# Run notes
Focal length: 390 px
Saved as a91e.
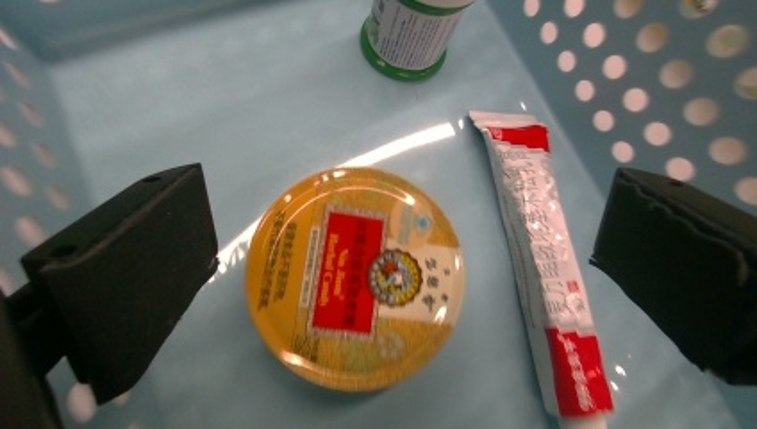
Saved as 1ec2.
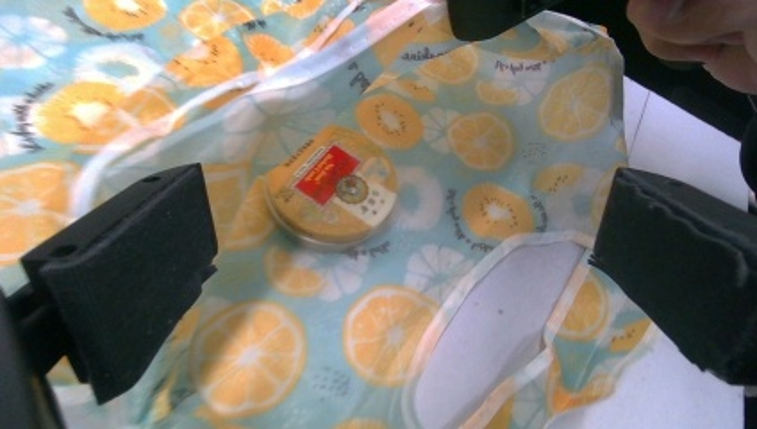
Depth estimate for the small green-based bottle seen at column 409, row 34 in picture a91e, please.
147 mm or so.

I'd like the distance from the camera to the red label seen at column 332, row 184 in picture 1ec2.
Approximately 203 mm.

